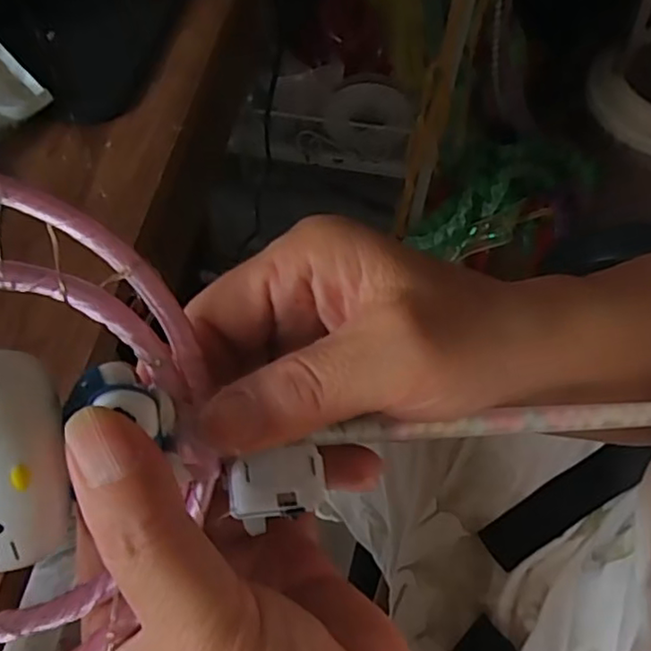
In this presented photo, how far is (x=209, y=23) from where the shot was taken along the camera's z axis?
0.38 meters

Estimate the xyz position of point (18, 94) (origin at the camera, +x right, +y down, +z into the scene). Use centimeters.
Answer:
(-15.2, -11.3, 32.4)

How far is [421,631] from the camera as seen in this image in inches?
15.29

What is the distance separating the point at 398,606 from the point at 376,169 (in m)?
0.58

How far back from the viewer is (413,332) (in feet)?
0.53

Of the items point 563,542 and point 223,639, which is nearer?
point 223,639

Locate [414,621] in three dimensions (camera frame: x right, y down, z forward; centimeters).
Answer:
(5.7, 19.3, 39.3)

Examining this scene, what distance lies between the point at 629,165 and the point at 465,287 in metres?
0.91

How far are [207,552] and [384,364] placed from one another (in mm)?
62

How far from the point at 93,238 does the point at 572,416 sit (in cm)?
16.7

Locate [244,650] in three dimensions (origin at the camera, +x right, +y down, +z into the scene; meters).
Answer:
(-0.017, 0.069, 0.127)

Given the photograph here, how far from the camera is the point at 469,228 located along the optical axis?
2.851 feet

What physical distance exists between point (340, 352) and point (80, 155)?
0.731 feet

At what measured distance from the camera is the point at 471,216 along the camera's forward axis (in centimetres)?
86.4

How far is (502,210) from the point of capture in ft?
2.85

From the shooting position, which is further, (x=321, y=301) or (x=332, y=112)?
(x=332, y=112)

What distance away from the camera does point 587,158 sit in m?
0.94

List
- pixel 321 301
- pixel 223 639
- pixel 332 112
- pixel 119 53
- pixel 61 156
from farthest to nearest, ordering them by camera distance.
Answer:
pixel 332 112 → pixel 119 53 → pixel 61 156 → pixel 321 301 → pixel 223 639

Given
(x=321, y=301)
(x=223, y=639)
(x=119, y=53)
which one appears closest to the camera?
(x=223, y=639)

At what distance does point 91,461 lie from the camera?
134 mm

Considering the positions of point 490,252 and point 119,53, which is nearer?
point 119,53

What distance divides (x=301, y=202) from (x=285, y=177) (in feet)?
0.17

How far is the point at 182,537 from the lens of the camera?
0.13 m
